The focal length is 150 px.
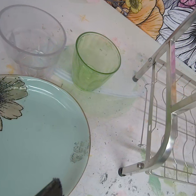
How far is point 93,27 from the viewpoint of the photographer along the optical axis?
0.42 m

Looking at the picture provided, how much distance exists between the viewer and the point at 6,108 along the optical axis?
263mm

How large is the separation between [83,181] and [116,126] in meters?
0.12

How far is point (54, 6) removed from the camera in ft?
1.31

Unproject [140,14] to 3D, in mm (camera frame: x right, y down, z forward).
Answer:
(149, -273, 503)

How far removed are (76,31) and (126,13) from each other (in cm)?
23.2

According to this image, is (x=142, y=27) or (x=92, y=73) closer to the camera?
(x=92, y=73)

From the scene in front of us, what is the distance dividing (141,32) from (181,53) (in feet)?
0.64

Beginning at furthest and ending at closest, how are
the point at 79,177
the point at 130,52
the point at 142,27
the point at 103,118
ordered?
the point at 142,27 → the point at 130,52 → the point at 103,118 → the point at 79,177

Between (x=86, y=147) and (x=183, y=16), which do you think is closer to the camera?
(x=86, y=147)

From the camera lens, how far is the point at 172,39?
272mm

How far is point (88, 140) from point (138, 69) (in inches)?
10.08

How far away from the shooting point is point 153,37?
54.5 centimetres

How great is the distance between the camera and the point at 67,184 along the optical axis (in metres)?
0.24

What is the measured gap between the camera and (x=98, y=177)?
0.28 m

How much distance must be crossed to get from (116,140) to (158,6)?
0.42 m

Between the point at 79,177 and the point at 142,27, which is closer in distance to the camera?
the point at 79,177

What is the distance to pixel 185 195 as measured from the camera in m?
0.31

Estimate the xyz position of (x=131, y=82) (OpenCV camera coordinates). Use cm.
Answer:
(9.4, -4.0, 39.5)

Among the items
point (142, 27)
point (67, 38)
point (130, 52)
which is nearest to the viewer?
point (67, 38)

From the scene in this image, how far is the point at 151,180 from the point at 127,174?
8.0 cm

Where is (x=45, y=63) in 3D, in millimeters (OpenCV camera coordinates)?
(-76, -49, 255)

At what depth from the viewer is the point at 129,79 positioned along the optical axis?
0.40m
